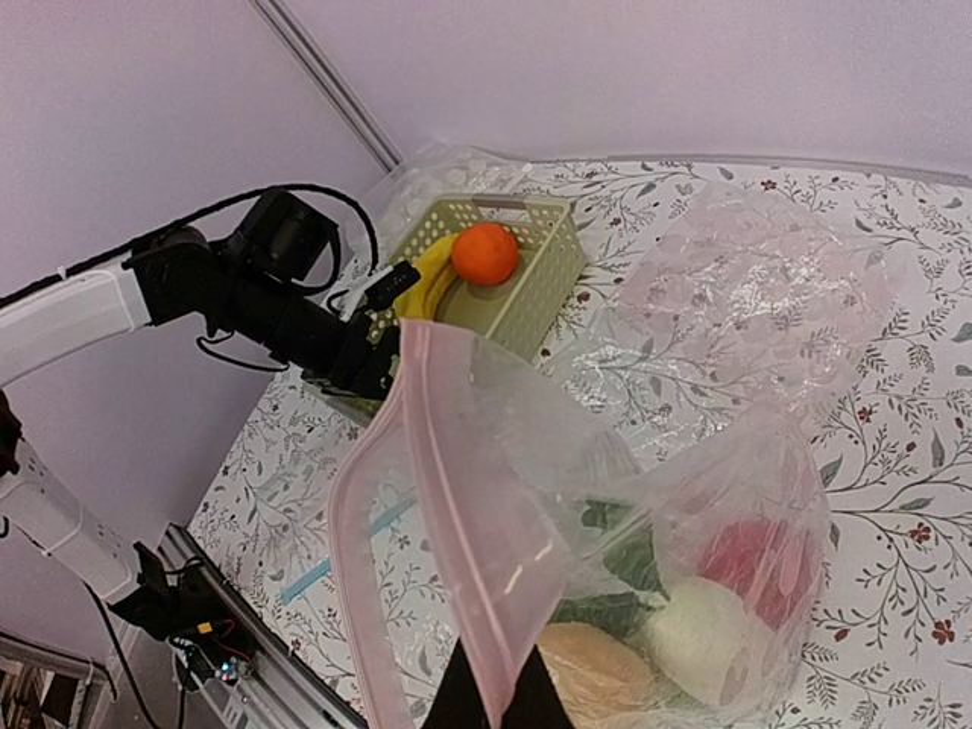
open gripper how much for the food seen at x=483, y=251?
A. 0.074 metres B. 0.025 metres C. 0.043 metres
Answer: A
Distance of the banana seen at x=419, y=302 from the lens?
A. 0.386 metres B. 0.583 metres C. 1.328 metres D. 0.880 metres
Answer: B
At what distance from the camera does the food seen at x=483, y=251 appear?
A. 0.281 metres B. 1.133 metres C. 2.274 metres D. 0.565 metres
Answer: D
